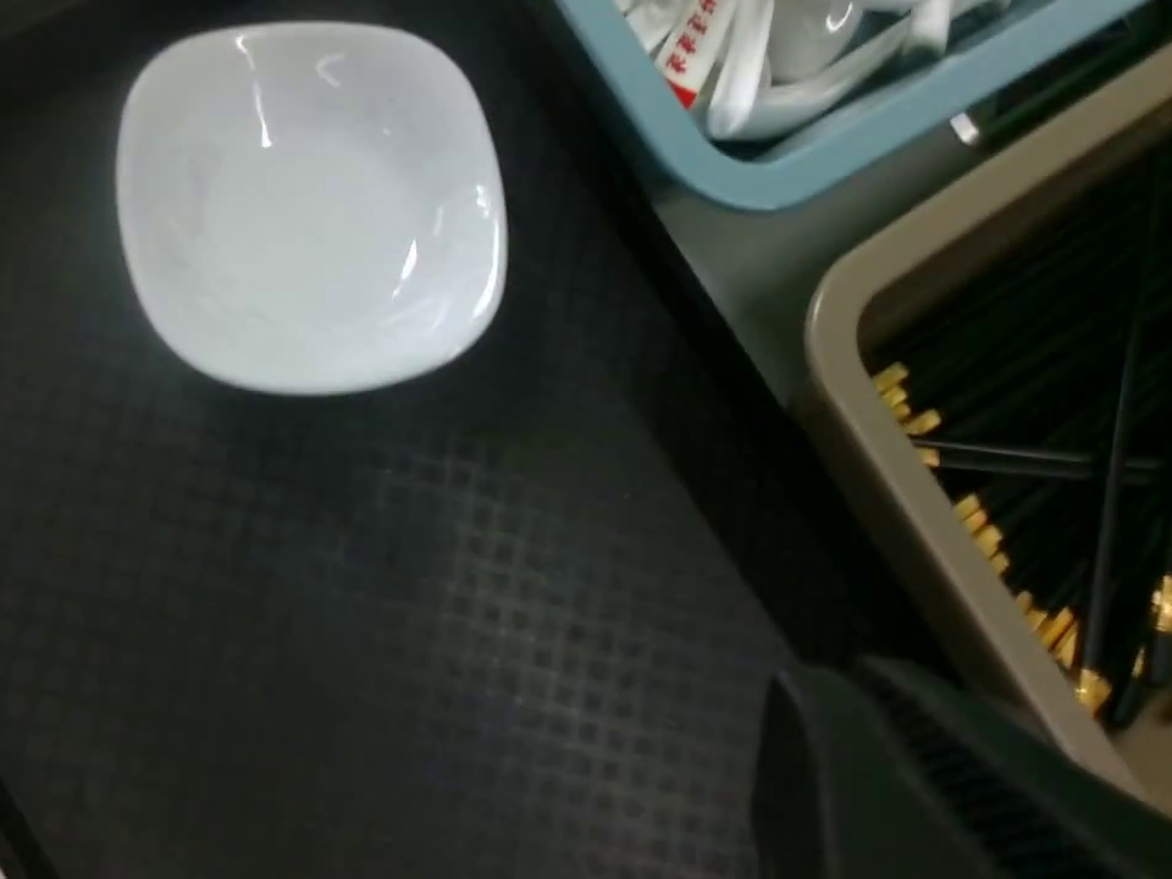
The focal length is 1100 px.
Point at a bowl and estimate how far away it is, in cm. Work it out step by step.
Location: (316, 236)
Endpoints: (121, 228), (501, 187)
Span in the image = sqrt((501 - 121)**2 + (228 - 187)**2) = 382 px
Actual span ~ 12.7 cm
Distance = focal length * actual span / span in the image = 1100 * 12.7 / 382 = 36.6 cm
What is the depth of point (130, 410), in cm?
37.9
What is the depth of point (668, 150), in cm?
32.7
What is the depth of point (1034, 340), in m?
0.418
